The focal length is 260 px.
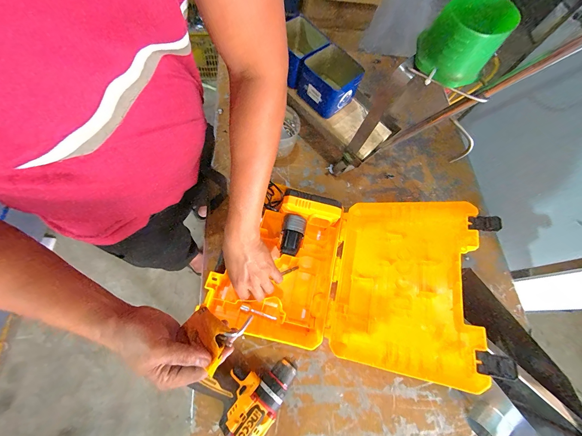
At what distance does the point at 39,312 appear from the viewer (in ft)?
0.946

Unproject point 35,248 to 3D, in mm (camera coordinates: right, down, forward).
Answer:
(-319, 38, 321)

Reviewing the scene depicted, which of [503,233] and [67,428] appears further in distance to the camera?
[67,428]

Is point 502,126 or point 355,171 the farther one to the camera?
point 502,126

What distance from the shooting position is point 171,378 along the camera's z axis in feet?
0.983

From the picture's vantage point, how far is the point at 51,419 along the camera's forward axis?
1090mm

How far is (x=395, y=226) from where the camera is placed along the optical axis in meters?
0.543

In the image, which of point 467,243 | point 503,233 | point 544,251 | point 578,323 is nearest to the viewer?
point 467,243

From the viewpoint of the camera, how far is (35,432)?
1066mm

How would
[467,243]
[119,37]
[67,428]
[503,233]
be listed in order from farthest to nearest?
1. [67,428]
2. [503,233]
3. [467,243]
4. [119,37]

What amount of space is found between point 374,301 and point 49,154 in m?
0.522

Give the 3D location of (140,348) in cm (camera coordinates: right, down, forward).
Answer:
(-16.7, 14.5, 28.6)

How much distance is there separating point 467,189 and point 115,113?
83.0cm

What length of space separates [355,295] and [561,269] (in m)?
0.488

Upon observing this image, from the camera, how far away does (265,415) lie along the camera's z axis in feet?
1.421

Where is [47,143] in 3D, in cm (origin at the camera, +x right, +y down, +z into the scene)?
(-21.4, -6.5, 22.7)

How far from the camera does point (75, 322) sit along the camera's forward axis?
296 millimetres

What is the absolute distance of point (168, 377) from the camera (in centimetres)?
29.9

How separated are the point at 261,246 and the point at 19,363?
1408mm

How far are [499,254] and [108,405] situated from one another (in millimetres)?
1589

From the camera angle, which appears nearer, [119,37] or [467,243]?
[119,37]

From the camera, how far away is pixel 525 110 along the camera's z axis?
29.13 inches

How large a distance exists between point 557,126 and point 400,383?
74.1cm
